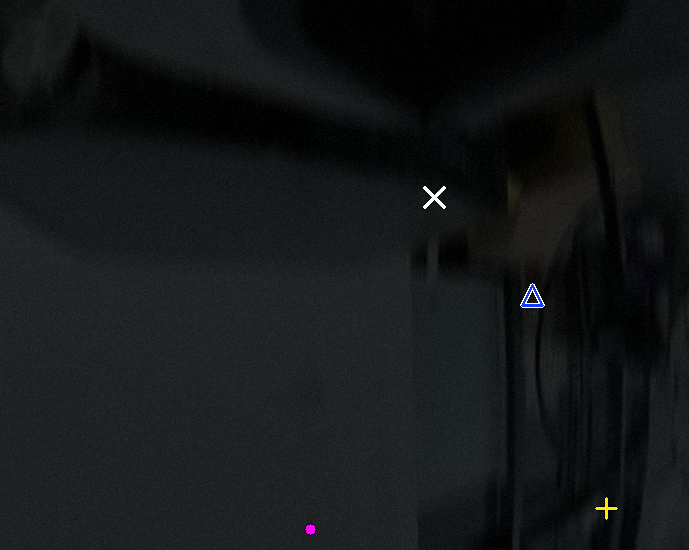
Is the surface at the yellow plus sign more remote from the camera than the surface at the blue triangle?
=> yes
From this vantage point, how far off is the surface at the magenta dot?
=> The depth is 36 inches.
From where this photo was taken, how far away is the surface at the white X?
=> Around 13 inches.
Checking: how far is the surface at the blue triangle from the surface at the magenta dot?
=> Looks like 58 inches.
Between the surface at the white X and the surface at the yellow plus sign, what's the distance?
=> I get 162 inches.
